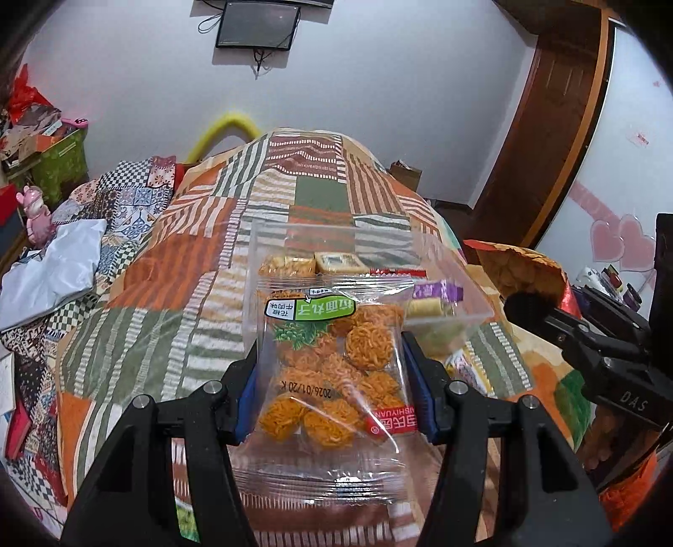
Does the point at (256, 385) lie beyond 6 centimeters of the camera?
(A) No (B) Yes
B
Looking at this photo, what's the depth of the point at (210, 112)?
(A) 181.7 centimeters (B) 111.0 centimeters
B
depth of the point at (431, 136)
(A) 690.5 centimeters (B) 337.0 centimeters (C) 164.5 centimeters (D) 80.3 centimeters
C
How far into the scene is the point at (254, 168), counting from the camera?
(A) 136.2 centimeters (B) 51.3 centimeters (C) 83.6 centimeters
B
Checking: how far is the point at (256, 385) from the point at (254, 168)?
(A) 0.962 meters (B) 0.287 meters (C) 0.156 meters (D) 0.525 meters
D
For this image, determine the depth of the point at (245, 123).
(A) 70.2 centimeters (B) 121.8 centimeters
B
